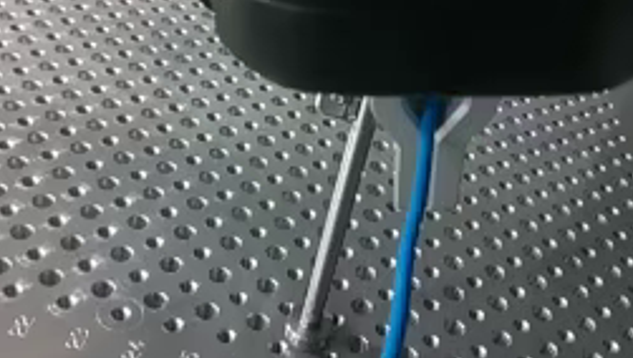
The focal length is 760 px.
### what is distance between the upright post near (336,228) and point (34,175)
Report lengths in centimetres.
Around 15.5 cm.

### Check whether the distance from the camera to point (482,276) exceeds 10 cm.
Yes

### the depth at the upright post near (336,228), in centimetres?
Roughly 26.5 cm.

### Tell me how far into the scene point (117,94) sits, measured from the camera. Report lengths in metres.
It's about 0.406 m away.

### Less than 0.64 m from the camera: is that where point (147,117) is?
Yes

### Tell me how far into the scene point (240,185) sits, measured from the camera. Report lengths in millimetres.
367 mm from the camera.

